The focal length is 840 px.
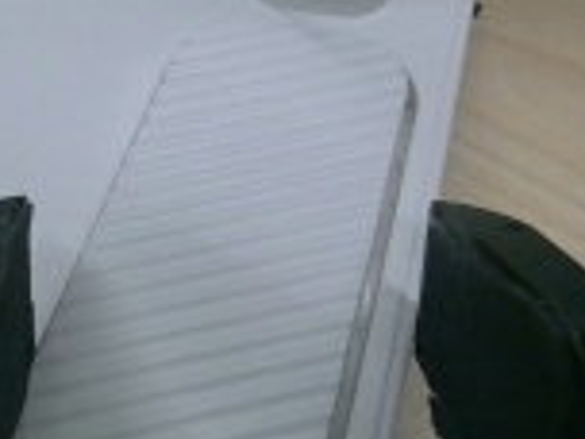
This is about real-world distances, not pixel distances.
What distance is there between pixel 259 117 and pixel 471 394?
0.051m

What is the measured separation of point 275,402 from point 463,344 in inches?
0.82

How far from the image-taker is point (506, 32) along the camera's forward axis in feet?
0.554

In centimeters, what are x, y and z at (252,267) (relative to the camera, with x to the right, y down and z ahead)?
(-0.5, 0.6, 10.1)

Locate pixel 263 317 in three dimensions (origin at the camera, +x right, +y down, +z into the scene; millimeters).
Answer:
(-4, 11, 97)

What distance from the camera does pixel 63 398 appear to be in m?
0.091

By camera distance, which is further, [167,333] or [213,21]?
[213,21]

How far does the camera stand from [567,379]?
7.2 centimetres

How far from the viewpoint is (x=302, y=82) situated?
125 millimetres

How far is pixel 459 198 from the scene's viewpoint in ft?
0.477

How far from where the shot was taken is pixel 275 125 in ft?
0.388

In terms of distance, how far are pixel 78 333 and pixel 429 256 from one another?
0.040m

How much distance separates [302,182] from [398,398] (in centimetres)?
3.0

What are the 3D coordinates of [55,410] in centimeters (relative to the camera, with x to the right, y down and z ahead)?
(-2.6, 2.1, 9.1)

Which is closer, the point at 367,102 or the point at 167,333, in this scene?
the point at 167,333

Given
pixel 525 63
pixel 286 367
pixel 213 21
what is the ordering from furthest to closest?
1. pixel 525 63
2. pixel 213 21
3. pixel 286 367

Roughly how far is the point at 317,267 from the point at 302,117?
27 mm

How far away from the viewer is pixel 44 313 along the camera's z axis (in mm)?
98

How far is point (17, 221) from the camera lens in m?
0.086

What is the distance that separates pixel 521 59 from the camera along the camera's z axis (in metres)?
0.165

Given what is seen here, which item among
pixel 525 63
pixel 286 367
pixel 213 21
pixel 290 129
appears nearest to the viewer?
pixel 286 367

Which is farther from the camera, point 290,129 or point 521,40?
point 521,40

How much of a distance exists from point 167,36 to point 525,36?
0.072 metres
